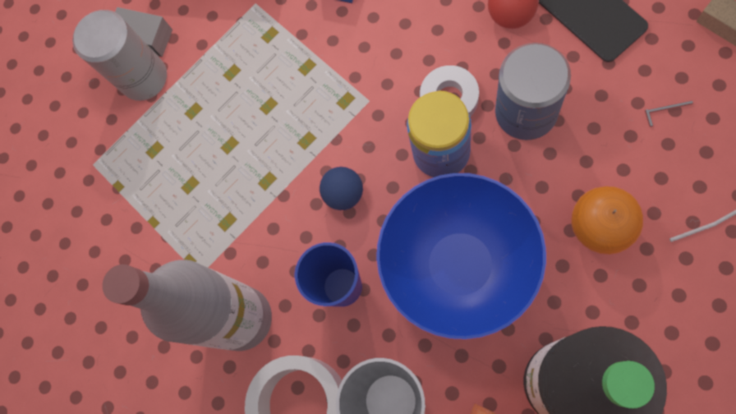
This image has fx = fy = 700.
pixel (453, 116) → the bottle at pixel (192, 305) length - 325 mm
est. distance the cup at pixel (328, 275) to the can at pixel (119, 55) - 348 mm
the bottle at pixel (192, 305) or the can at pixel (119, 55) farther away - the can
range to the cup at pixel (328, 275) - 818 mm
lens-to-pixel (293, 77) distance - 892 mm
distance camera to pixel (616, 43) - 839 mm
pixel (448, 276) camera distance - 802 mm
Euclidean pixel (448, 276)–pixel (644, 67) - 342 mm
